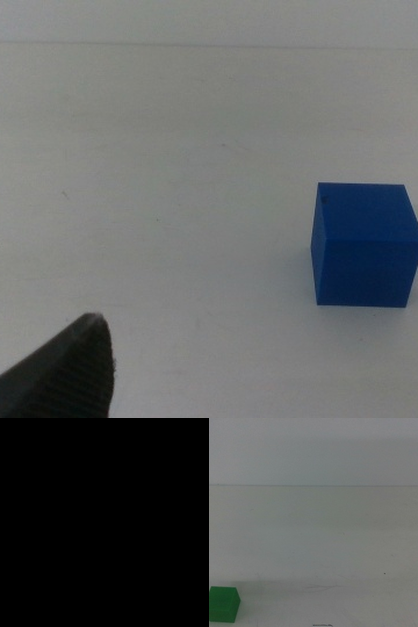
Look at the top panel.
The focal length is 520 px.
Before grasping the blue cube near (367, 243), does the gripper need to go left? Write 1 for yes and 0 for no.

0

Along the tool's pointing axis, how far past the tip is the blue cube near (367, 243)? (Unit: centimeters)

~14.8 cm

